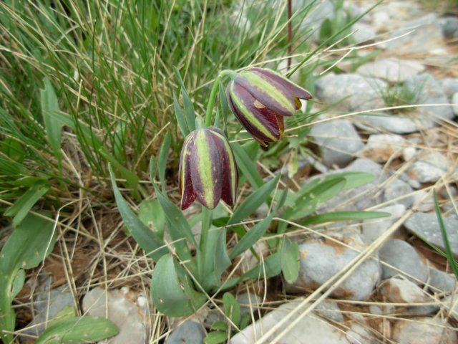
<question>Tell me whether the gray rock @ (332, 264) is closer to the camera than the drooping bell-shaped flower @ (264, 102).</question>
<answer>no</answer>
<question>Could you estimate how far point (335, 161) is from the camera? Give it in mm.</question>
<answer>That's 421 mm.</answer>
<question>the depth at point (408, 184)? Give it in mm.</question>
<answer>393 mm, roughly.</answer>
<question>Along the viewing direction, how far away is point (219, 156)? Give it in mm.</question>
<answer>About 255 mm.</answer>
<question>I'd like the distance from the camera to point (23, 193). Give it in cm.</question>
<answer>33 cm from the camera.</answer>
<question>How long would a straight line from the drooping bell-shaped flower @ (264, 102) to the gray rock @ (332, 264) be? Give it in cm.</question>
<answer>It comes to 11 cm.</answer>
